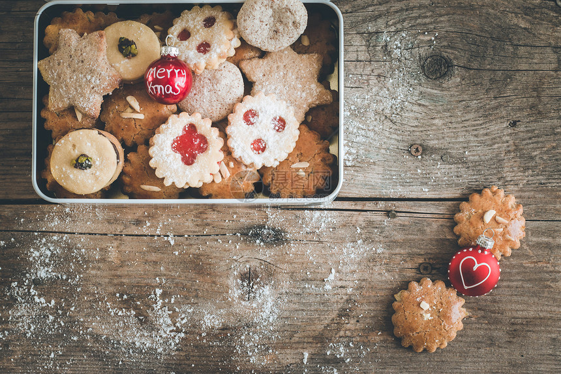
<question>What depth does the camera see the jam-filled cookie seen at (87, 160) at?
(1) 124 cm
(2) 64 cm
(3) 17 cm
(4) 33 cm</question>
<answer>(4) 33 cm</answer>
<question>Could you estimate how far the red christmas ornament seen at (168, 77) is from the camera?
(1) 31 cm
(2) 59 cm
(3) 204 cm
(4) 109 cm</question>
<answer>(1) 31 cm</answer>
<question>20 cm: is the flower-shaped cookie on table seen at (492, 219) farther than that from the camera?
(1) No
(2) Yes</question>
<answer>(2) Yes</answer>
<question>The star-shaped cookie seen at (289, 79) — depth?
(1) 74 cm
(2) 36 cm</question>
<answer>(2) 36 cm</answer>
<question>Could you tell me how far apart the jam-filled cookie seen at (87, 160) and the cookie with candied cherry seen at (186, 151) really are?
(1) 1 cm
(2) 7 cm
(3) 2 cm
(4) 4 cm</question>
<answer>(2) 7 cm</answer>
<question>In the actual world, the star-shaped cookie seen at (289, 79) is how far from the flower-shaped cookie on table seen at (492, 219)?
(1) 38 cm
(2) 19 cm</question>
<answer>(2) 19 cm</answer>
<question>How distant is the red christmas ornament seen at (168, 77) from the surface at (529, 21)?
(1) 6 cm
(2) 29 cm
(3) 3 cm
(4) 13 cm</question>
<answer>(2) 29 cm</answer>
